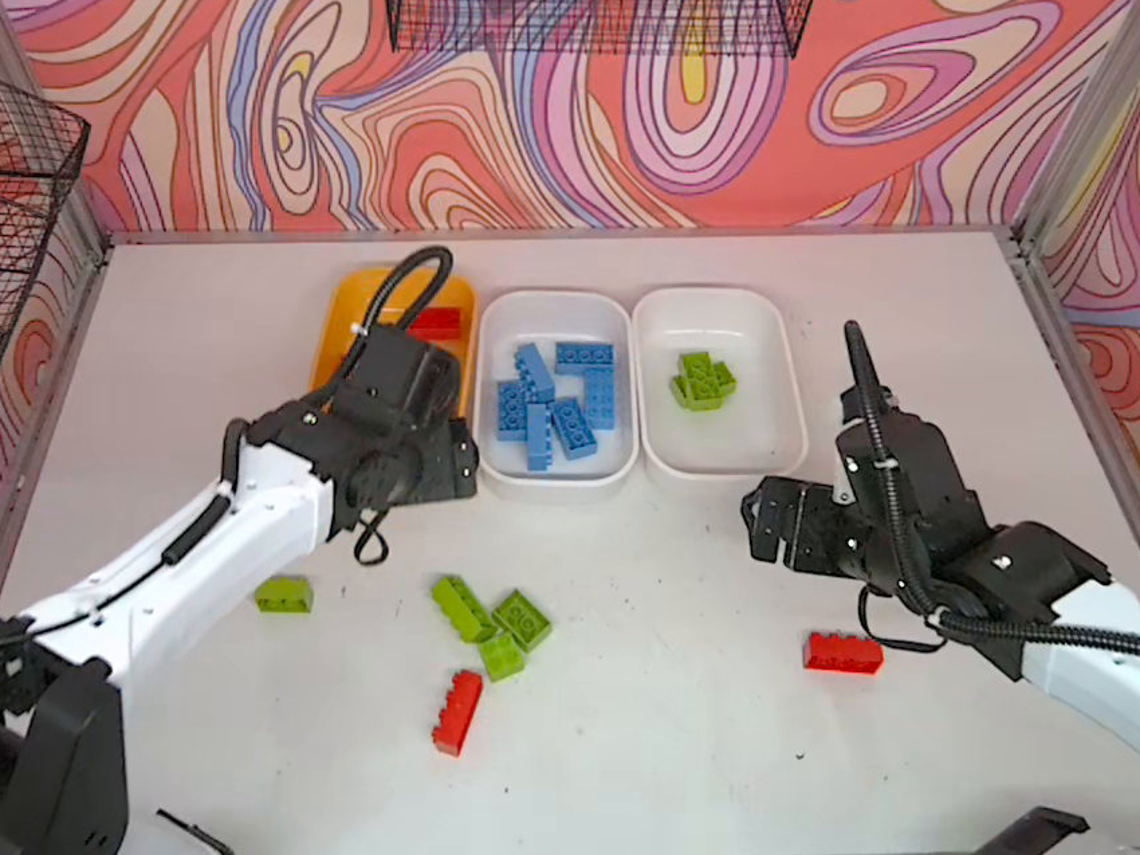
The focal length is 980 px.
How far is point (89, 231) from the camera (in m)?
1.242
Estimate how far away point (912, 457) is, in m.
0.615
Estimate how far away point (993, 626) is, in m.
0.569
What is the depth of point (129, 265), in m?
1.251
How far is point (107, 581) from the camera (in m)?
0.484
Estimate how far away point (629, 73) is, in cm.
112.8
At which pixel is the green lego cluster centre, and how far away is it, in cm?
(506, 635), 89.0 cm
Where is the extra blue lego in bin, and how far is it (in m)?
(602, 385), 1.078 m
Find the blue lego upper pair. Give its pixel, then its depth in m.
(535, 384), 1.064 m
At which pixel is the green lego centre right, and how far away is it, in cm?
(708, 396), 103.8 cm
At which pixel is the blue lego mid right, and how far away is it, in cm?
(570, 357), 108.8 cm
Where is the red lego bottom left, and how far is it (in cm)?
(459, 705), 84.5 cm
